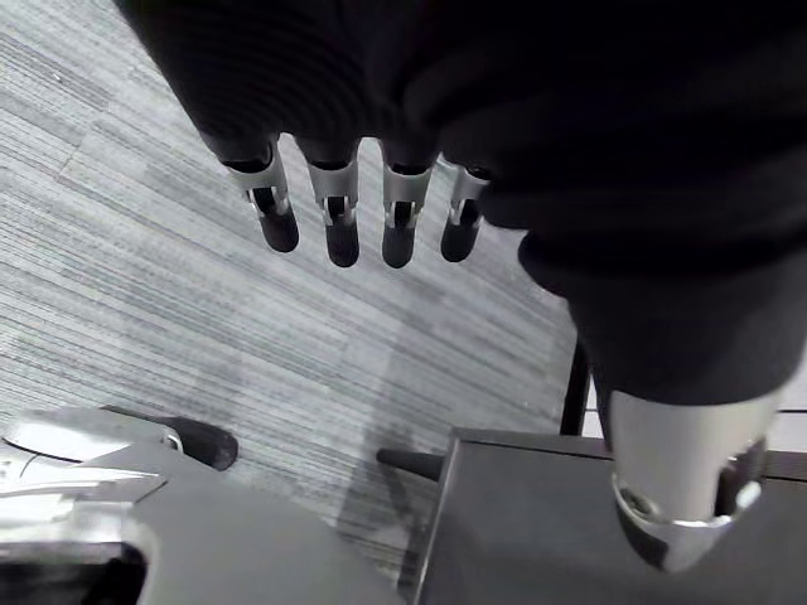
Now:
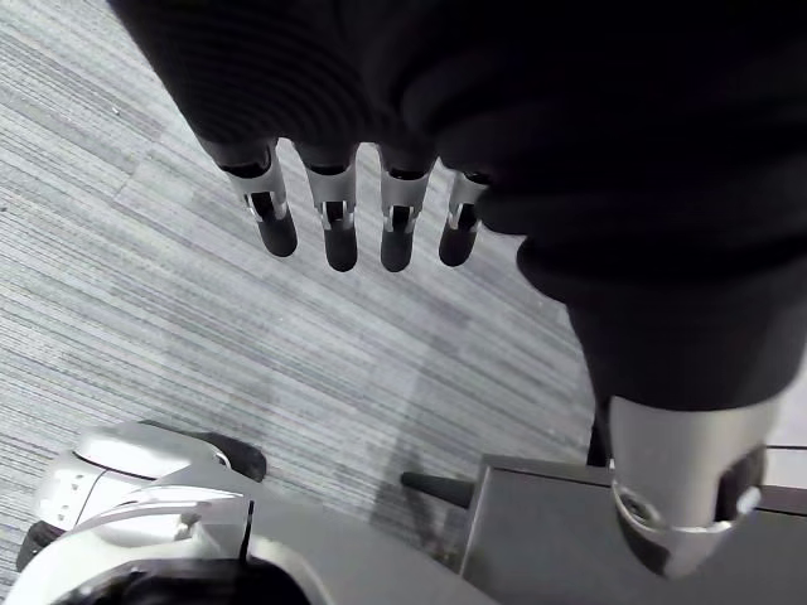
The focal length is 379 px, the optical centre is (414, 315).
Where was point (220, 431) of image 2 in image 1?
[187, 415]
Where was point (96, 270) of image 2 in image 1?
[44, 250]
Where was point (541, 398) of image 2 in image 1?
[515, 372]
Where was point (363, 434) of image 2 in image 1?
[337, 412]
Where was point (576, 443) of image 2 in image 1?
[550, 414]
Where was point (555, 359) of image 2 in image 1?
[529, 333]
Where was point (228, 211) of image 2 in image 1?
[185, 184]
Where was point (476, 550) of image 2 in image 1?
[445, 522]
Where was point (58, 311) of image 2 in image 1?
[5, 295]
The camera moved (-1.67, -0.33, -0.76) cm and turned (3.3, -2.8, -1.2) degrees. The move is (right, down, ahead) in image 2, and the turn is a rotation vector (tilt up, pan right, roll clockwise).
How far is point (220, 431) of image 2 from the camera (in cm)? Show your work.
In image 1: (187, 415)
Lens distortion: small
Without the rotation = (187, 415) rotated by (-3.3, 2.8, 1.2) degrees = (206, 431)
Disparity in x = 206 - 220 = -14 px
Pixels from centre = 206 - 414 = -208 px
Depth = (focal length * move right - pixels from centre * move ahead) / disparity = (379 * (-1.67) - (-208) * (-0.76)) / (-14) = (-632.93 - 158.08) / (-14) = -791.01 / (-14) = 56.5 cm
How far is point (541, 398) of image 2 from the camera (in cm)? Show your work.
In image 1: (515, 372)
Lens distortion: small
Without the rotation = (515, 372) rotated by (-3.3, 2.8, 1.2) degrees = (535, 398)
Disparity in x = 535 - 541 = -6 px, too small to triangulate
Estimated depth ~ 85.0 cm
